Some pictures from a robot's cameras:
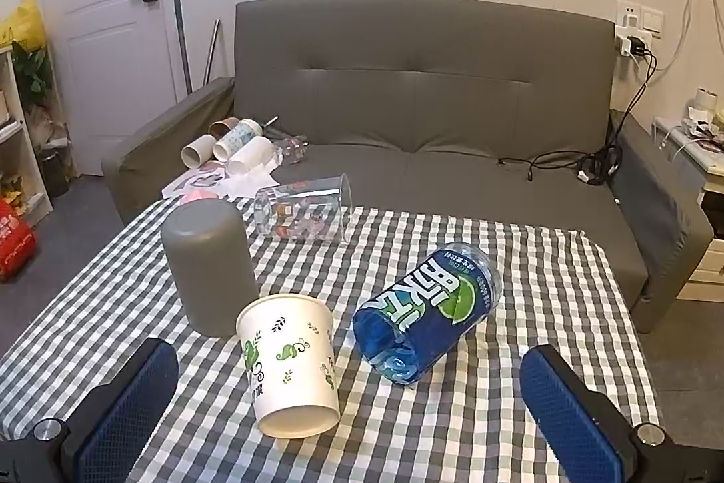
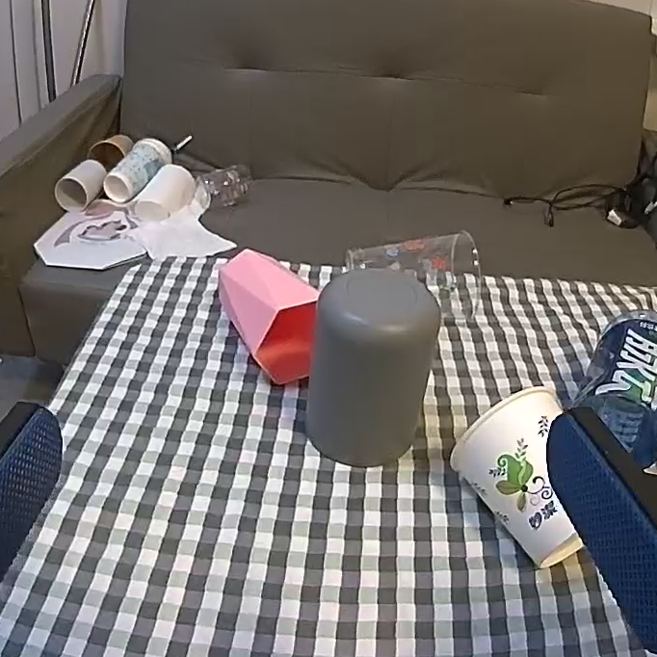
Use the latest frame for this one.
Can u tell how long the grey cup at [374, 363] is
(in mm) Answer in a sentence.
I'd guess 117 mm.
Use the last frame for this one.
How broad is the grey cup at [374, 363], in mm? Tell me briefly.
65 mm
